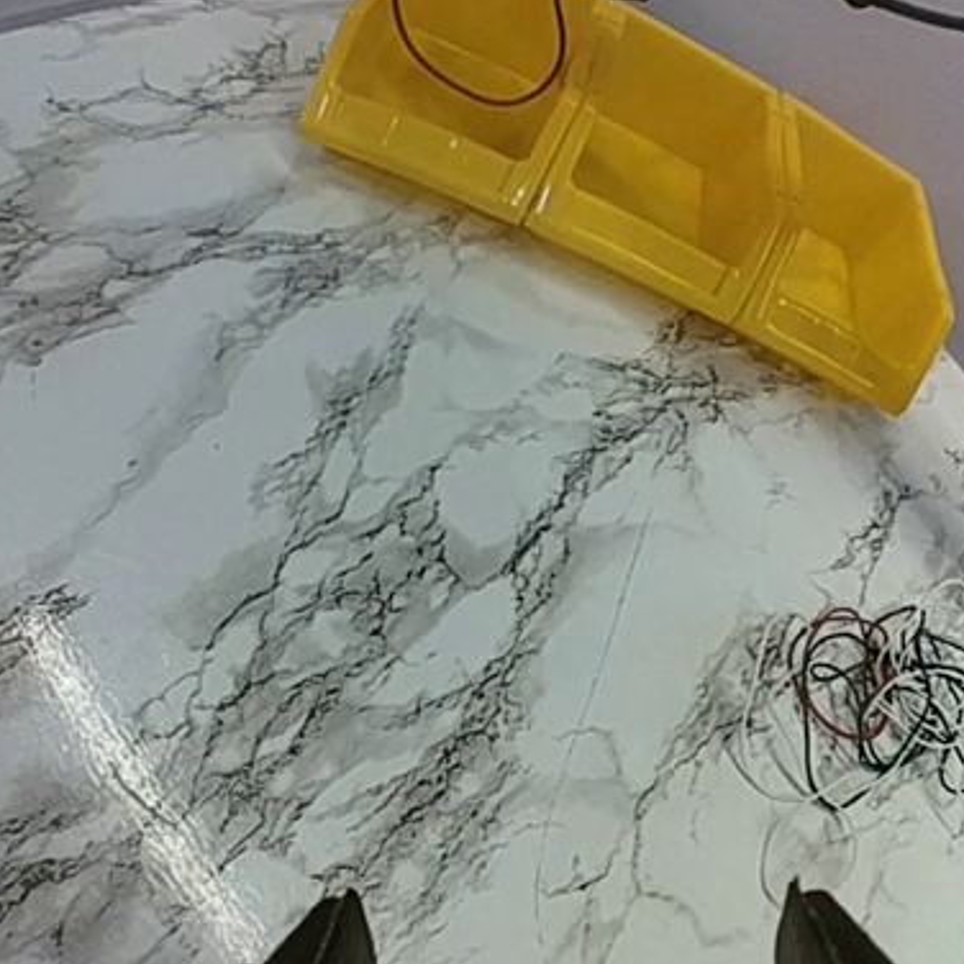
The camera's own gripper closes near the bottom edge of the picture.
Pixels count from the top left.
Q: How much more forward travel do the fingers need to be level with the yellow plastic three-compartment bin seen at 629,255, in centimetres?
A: Approximately 36.6 centimetres
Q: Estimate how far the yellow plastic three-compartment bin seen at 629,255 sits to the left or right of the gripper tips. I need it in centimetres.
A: 2.9 centimetres right
